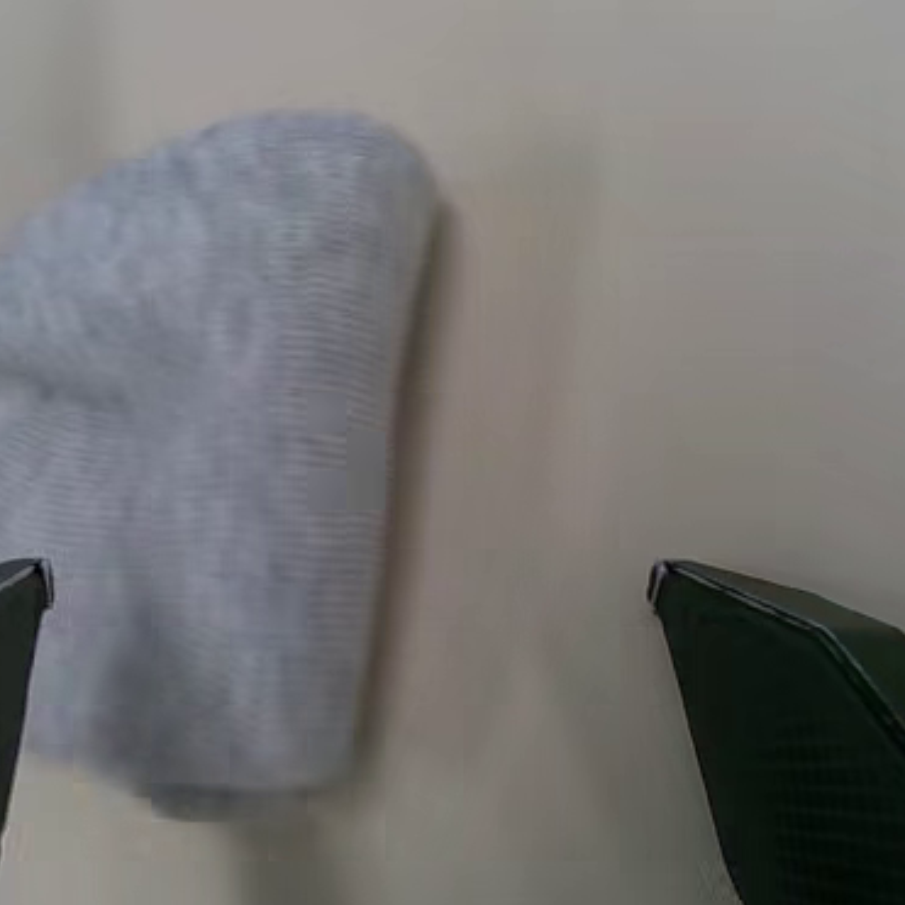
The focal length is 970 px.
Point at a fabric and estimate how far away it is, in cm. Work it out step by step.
Pixel: (228, 267)
Endpoints: (94, 769), (190, 137)
Size in pixels = √((190 − 94)² + (769 − 137)²) = 639 px
Real size ≈ 9.0 cm
Distance from the camera = focal length × real size / size in pixels = 970 × 9.0 / 639 = 13.7 cm
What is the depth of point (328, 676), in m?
0.117
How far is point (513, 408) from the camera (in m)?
0.121
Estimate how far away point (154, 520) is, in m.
0.126
